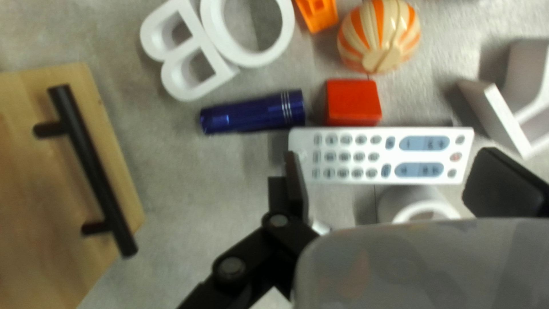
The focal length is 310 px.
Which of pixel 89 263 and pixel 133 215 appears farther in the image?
pixel 133 215

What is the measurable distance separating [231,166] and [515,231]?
244 mm

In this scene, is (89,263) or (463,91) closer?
(89,263)

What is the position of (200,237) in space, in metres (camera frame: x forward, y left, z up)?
(0.335, 0.079, -0.088)

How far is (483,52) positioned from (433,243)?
0.24m

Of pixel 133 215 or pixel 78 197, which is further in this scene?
pixel 133 215

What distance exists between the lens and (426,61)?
25.2 centimetres

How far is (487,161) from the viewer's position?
138mm

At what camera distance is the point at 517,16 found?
0.23 meters

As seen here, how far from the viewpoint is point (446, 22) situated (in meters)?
0.24

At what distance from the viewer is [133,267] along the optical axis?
357 mm

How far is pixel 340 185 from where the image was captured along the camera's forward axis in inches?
11.78

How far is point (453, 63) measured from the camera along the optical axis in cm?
25.1

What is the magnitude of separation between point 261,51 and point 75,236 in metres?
0.20

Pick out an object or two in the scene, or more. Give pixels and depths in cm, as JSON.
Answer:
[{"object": "remote", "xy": [394, 154], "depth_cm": 25.8}, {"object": "blue flashlight", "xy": [254, 112], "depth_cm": 25.4}]

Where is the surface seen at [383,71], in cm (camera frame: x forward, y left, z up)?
(23.4, -8.4, 6.5)

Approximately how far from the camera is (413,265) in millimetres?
71
